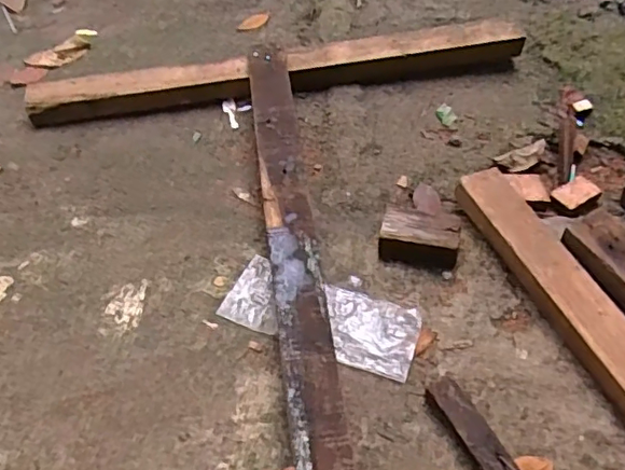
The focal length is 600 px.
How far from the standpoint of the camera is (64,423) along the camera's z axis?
2.169 ft

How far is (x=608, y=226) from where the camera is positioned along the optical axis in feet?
2.363

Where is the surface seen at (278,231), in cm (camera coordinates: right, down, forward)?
(-4.2, -0.5, 74.2)

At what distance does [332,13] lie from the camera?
3.658ft

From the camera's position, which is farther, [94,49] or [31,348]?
[94,49]

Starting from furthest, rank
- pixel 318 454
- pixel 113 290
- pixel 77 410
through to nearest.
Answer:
pixel 113 290 > pixel 77 410 > pixel 318 454

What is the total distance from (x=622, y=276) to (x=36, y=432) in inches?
26.49

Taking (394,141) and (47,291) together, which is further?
(394,141)

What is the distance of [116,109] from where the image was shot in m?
0.985

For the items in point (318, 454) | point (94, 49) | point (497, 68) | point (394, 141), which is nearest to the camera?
point (318, 454)

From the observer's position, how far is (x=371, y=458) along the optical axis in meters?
0.614

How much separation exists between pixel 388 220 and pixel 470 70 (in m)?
0.376

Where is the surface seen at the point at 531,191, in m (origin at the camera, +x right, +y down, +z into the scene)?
(0.300, -0.060, 0.825)

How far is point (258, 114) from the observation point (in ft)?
2.904

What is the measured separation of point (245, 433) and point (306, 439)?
0.084m

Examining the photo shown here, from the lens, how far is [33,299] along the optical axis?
0.767 meters

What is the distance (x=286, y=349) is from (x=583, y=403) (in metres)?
0.315

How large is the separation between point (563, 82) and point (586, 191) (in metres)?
0.233

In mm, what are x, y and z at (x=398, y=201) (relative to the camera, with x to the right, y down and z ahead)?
(118, -47, 829)

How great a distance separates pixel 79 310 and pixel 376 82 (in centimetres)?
57.5

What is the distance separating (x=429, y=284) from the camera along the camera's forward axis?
0.737m

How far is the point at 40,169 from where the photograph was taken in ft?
3.038

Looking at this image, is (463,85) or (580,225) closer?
(580,225)
